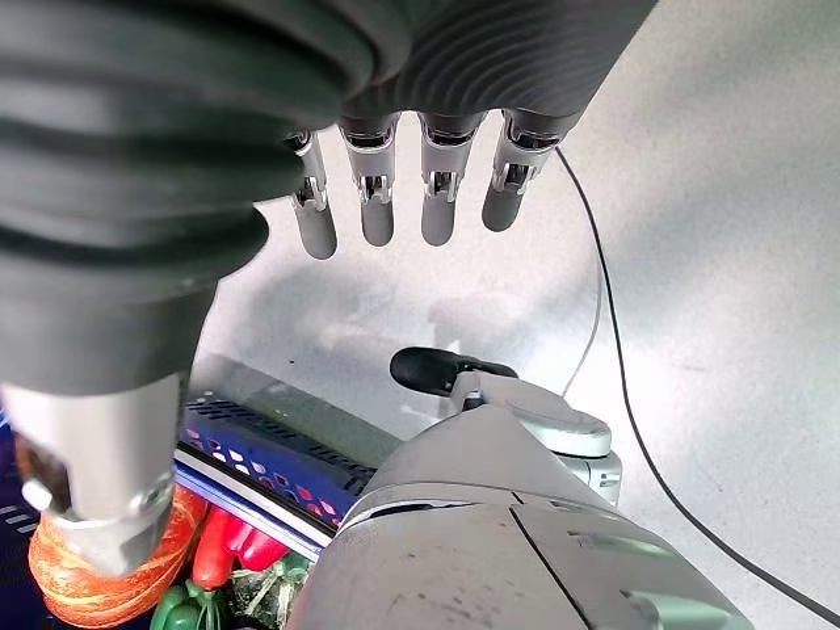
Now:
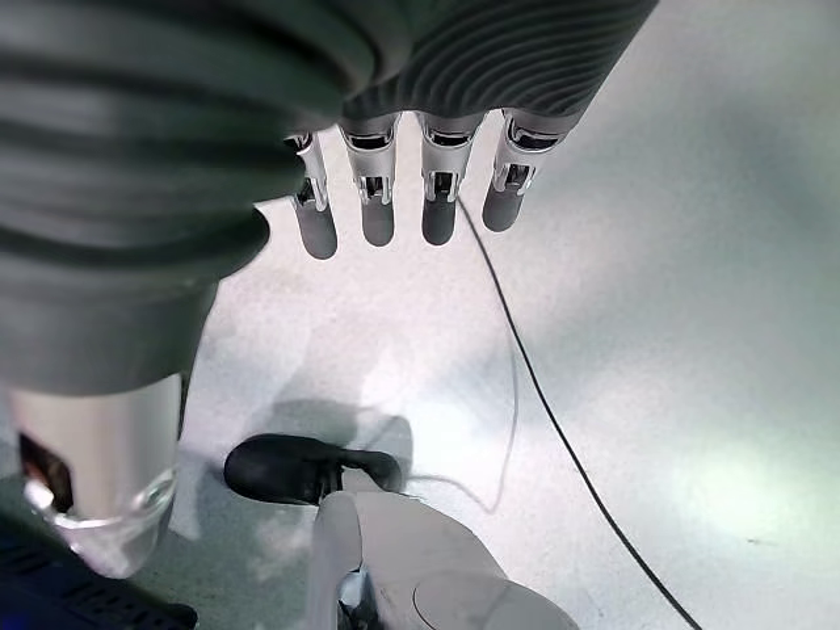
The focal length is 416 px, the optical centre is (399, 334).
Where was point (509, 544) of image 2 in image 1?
[624, 431]
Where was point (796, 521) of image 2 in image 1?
out of view
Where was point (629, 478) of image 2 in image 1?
[747, 371]
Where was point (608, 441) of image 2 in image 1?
[722, 338]
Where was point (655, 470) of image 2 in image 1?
[777, 362]
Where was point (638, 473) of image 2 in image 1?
[757, 365]
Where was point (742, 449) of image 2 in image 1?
out of view
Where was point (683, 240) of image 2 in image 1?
[804, 127]
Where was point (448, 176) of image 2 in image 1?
on the gripper
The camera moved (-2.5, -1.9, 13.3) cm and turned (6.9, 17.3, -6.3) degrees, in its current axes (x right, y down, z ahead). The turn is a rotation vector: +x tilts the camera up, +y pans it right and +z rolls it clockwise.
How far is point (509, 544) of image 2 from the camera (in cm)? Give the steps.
Match in image 1: (624, 431)
Lens distortion: small
Without the rotation = (624, 431) rotated by (-6.9, -17.3, 6.3) degrees = (473, 489)
Shift in y = 489 - 544 = -55 px
Pixels from centre = 489 - 334 = 155 px
Depth = (focal length * move down - pixels from centre * move ahead) / shift = (416 * (-1.9) - 155 * 13.3) / (-55) = (-790.4 - 2061.5) / (-55) = -2851.9 / (-55) = 51.9 cm
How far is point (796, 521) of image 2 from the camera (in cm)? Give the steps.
Match in image 1: out of view, so can't triangulate
Depth by eye ~ 58.4 cm
